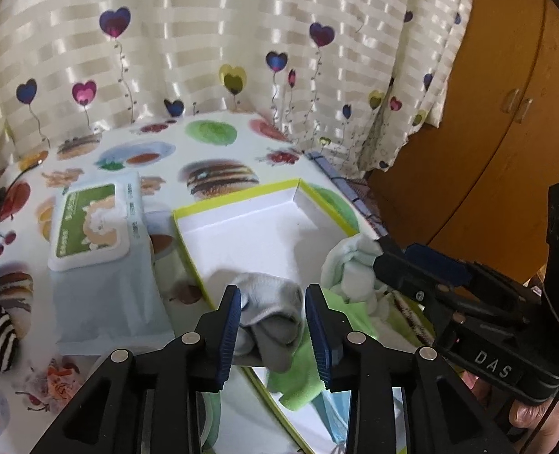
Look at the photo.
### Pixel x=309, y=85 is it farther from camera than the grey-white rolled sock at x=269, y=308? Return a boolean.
True

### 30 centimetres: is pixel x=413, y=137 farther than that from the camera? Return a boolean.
True

